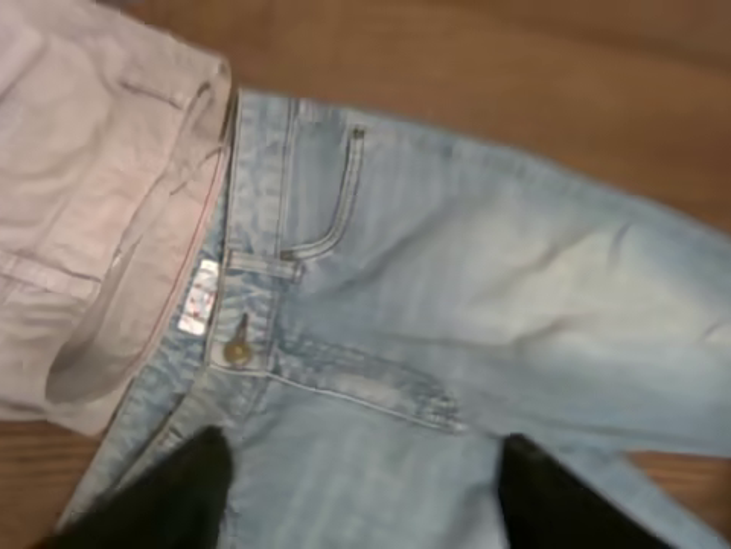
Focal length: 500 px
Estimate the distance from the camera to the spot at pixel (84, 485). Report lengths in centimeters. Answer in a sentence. Along the camera's viewing axis, the spot at pixel (84, 485) is 30.9 centimeters out.
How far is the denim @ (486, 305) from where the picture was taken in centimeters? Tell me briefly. The denim @ (486, 305) is at a depth of 40.5 centimeters.
